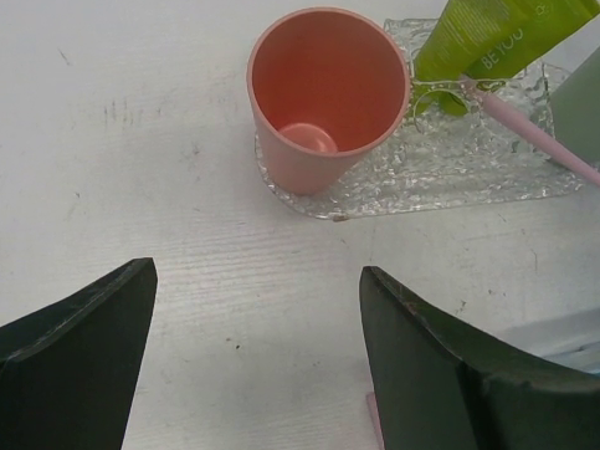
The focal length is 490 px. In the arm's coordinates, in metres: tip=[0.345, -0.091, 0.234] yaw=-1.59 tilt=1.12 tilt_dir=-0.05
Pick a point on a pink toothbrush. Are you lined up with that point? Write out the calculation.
Pink toothbrush: at (524, 131)
Where the gripper would land if lowered straight down: (248, 308)
Gap right in the picture: about 0.168 m
Gap up in the picture: about 0.107 m
Picture right, in the arm's axes = (cos(yaw), sin(yaw)) = (cos(-1.59), sin(-1.59)) = (-0.019, -1.000)
Picture up, in the arm's axes = (-sin(yaw), cos(yaw)) = (1.000, -0.019)
Move = gap right * picture right + gap up * picture up = 0.168 * (-0.019, -1.000) + 0.107 * (1.000, -0.019) = (0.104, -0.170) m
Goal = tip + move = (0.345, -0.091) + (0.104, -0.170) = (0.449, -0.261) m
Length of the move = sqrt(0.104^2 + (-0.170)^2) = 0.199 m
Lined up (within 0.02 m)? 0.199 >= 0.02, so no
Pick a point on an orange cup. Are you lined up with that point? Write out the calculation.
Orange cup: at (328, 76)
Where the gripper would land if lowered straight down: (248, 308)
Gap right in the picture: about 0.048 m
Gap up in the picture: about 0.148 m
Picture right, in the arm's axes = (cos(yaw), sin(yaw)) = (cos(-1.59), sin(-1.59)) = (-0.019, -1.000)
Picture up, in the arm's axes = (-sin(yaw), cos(yaw)) = (1.000, -0.019)
Move = gap right * picture right + gap up * picture up = 0.048 * (-0.019, -1.000) + 0.148 * (1.000, -0.019) = (0.147, -0.051) m
Goal = tip + move = (0.345, -0.091) + (0.147, -0.051) = (0.492, -0.142) m
Length of the move = sqrt(0.147^2 + (-0.051)^2) = 0.156 m
Lined up (within 0.02 m)? 0.156 >= 0.02, so no
